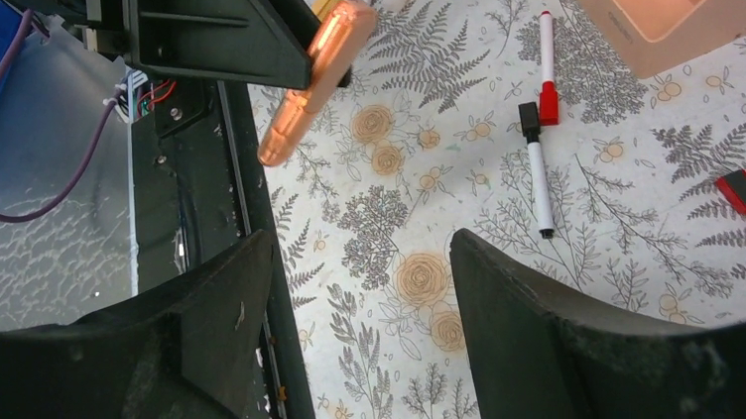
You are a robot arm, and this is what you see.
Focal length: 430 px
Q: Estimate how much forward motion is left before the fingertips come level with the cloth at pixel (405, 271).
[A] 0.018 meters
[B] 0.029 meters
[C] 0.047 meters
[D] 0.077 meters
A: [D] 0.077 meters
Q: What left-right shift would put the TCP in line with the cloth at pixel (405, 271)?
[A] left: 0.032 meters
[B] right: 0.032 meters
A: [B] right: 0.032 meters
